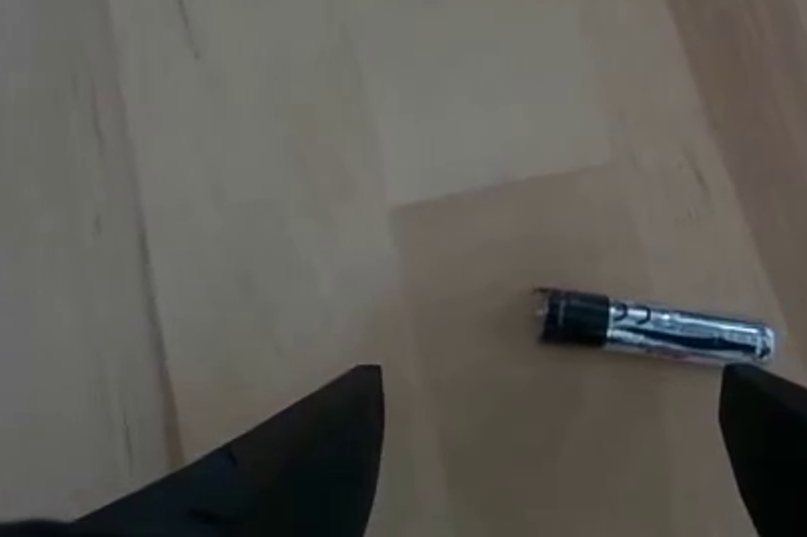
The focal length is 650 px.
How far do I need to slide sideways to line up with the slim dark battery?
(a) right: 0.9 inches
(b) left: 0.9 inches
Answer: (a) right: 0.9 inches
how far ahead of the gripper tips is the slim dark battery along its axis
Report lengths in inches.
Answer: 0.6 inches
